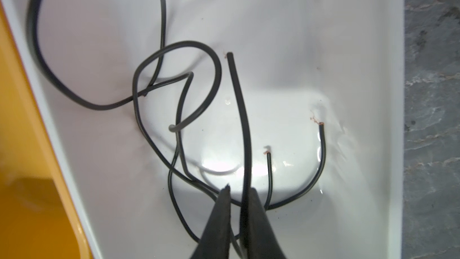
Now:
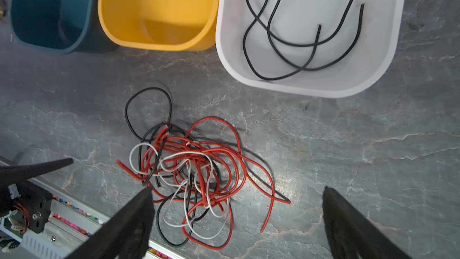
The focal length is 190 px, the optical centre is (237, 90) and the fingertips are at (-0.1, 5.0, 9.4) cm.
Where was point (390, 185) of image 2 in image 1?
out of view
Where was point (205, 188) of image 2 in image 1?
out of view
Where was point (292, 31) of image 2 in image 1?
[227, 157]
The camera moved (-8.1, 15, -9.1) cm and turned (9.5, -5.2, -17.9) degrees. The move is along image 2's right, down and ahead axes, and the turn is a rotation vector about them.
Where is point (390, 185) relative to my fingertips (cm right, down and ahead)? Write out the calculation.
Match in image 1: out of view, so can't triangulate
Estimated depth ≈ 21.5 cm
Right of the camera ≈ 17.3 cm
Down from the camera ≈ 10.1 cm
From the fingertips = (right, down, depth) - fingertips = (17.3, 10.1, 21.5) - (-0.1, 5.0, 9.4) = (17.4, 5.1, 12.1) cm
If I closed now, would that point be between the fingertips? no
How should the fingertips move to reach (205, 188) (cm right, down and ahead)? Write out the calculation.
Match in image 1: out of view, so can't triangulate
Estimated depth ≈ 26.4 cm
Right of the camera ≈ -4.4 cm
Down from the camera ≈ 12.8 cm
From the fingertips = (right, down, depth) - fingertips = (-4.4, 12.8, 26.4) - (-0.1, 5.0, 9.4) = (-4.3, 7.8, 17.0) cm
If I closed now, would that point be between the fingertips? no
